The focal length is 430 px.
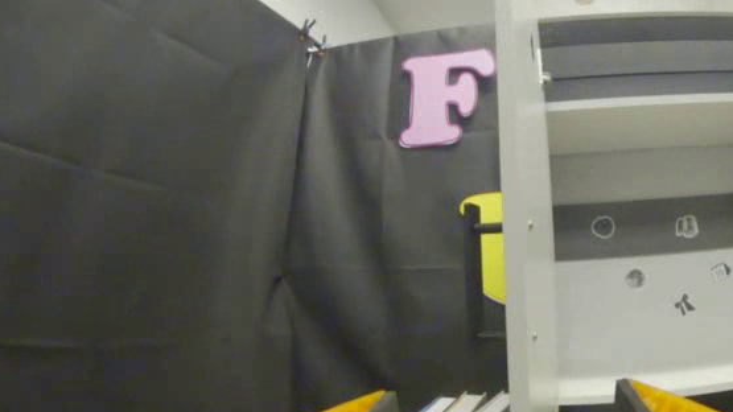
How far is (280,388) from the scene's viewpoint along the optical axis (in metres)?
0.406

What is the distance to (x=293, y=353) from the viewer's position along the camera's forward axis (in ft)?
1.274

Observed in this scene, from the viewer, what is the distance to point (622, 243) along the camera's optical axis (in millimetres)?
206

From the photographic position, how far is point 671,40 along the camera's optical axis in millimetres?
164

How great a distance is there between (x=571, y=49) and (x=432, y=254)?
0.206 meters

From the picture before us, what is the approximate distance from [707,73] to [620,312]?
0.186 meters

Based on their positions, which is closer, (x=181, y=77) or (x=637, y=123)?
(x=637, y=123)

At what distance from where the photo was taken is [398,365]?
329 millimetres

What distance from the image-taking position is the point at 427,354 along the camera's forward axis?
12.66 inches

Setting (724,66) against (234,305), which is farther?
(234,305)

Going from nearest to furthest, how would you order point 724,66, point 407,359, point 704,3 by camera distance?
point 704,3 < point 724,66 < point 407,359

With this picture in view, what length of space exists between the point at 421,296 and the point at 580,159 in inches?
6.96

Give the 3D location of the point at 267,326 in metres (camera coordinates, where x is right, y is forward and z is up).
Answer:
(-0.103, 0.395, -0.131)

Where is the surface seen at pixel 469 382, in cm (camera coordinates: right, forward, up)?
(7.2, 30.4, -16.1)

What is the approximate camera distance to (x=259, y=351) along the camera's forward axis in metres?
0.398

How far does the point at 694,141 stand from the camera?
18.3cm

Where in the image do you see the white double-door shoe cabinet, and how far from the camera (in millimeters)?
[676,127], 167 millimeters

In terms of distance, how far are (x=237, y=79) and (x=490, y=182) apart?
26.5 cm
